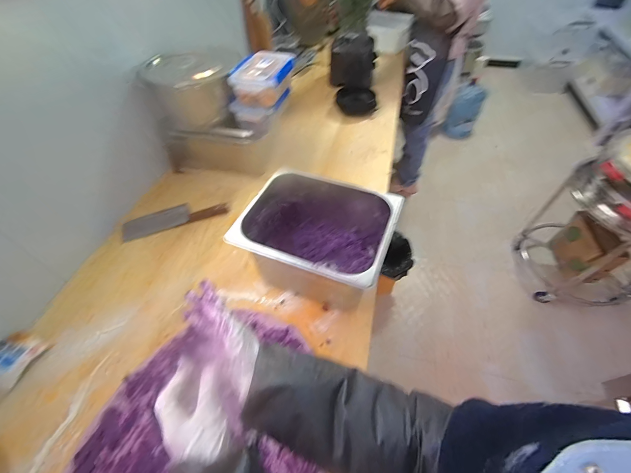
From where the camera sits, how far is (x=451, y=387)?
1.270 meters

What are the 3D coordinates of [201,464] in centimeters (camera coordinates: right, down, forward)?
(-11.5, 23.2, 29.5)

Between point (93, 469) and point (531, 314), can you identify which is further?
point (531, 314)

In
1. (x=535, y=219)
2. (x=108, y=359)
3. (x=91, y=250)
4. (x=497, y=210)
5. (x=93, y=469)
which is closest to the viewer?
(x=93, y=469)

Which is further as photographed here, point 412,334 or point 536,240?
point 536,240

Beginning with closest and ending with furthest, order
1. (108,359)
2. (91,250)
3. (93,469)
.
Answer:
(93,469)
(108,359)
(91,250)

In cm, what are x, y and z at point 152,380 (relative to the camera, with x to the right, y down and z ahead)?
(-33.0, 29.1, 59.0)

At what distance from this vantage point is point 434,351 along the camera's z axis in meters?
1.371

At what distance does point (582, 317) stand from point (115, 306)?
6.135 feet

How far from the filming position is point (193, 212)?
874 millimetres

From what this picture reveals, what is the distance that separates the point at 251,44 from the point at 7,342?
1.563 m

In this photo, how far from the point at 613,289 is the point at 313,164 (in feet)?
5.361

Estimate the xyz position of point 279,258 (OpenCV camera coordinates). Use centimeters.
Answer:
(-6.9, 4.3, 56.0)

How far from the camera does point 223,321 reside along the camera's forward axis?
366 millimetres

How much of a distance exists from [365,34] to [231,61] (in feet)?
2.112

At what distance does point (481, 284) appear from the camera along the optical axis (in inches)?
61.71

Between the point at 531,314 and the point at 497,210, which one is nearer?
the point at 531,314

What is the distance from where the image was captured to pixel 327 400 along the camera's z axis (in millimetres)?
318

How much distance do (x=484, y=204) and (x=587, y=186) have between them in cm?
58.9

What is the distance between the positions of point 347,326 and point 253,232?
0.992ft

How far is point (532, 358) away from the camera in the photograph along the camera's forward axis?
4.353ft

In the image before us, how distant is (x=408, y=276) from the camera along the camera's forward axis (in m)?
1.555

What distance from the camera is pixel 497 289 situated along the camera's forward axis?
60.29 inches
